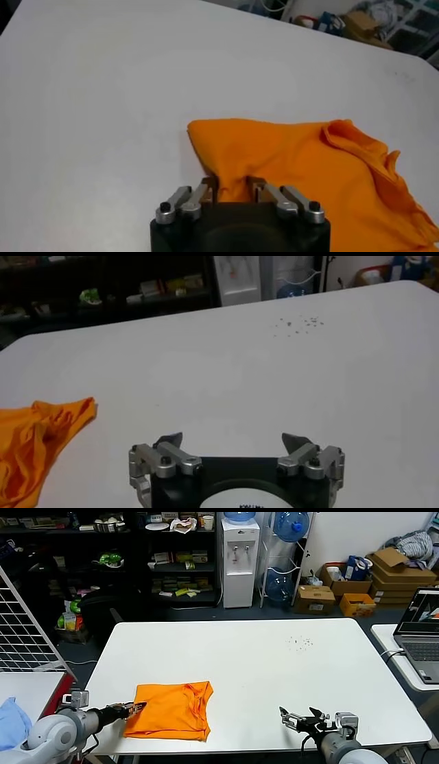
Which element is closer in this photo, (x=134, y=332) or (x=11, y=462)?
(x=11, y=462)

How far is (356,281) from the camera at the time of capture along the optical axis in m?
1.83

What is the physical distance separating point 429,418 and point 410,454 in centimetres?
6.6

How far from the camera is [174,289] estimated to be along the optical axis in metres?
1.85

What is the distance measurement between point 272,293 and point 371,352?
1.49 meters

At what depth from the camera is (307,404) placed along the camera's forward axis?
33.6 centimetres

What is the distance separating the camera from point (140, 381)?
450mm

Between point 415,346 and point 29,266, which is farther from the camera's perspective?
point 29,266

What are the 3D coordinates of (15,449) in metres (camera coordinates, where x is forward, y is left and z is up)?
(0.337, 0.312, -0.101)

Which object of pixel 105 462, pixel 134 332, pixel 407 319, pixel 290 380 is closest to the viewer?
pixel 105 462

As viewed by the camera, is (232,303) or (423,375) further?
(232,303)

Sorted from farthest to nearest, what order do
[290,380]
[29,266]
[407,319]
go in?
[29,266], [407,319], [290,380]

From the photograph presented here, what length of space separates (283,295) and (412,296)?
1.27m

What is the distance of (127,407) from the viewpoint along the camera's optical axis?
400 millimetres

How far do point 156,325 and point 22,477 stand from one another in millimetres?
447

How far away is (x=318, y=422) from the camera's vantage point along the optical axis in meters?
0.31

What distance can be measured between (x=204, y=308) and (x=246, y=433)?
6.121ft

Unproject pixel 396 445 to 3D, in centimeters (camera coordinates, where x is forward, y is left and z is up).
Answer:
(26.6, -20.9, -7.5)

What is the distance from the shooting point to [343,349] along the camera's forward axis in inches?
16.38

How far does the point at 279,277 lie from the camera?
6.060 feet

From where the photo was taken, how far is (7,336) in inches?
86.38

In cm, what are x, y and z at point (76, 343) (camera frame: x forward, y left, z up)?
(63.8, 41.7, 11.1)

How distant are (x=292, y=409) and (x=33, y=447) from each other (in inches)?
15.62
